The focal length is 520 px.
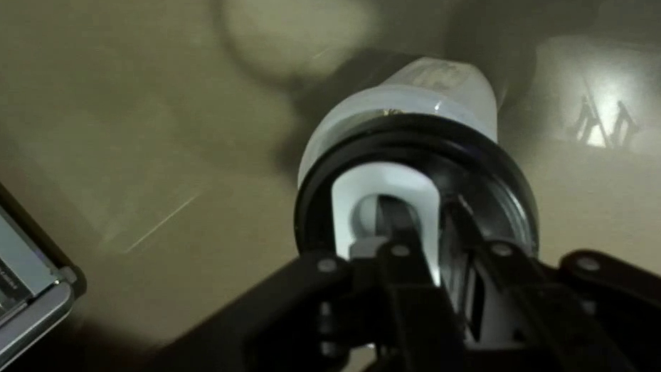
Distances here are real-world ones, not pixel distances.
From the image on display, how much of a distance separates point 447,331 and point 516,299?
0.019 metres

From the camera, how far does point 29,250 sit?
1.594ft

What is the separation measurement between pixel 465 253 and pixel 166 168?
0.345 m

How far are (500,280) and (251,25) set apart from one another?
28.7 cm

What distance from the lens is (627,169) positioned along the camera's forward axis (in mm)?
313

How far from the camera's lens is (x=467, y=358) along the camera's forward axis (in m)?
0.086

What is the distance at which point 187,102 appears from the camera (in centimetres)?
40.0

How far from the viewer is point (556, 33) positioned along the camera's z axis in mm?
295

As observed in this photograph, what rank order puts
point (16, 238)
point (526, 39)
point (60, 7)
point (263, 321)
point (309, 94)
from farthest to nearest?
1. point (16, 238)
2. point (60, 7)
3. point (309, 94)
4. point (526, 39)
5. point (263, 321)

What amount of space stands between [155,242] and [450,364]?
434 mm

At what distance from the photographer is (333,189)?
189 mm

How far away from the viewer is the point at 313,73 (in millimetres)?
355

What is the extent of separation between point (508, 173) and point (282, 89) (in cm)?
21.9

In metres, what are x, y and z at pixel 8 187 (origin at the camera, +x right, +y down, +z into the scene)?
(-0.317, 0.001, 0.513)

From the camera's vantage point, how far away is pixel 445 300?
0.334ft

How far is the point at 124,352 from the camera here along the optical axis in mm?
568

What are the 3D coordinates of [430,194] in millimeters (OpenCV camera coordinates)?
(34, 3, 178)

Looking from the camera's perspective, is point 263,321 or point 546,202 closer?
point 263,321

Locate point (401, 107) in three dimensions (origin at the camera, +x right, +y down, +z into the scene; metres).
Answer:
(0.029, -0.033, 0.215)

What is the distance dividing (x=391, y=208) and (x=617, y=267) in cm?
6.2

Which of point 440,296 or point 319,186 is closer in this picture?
point 440,296

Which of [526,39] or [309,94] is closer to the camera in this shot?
[526,39]

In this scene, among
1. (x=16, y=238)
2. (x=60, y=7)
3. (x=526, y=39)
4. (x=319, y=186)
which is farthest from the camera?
(x=16, y=238)
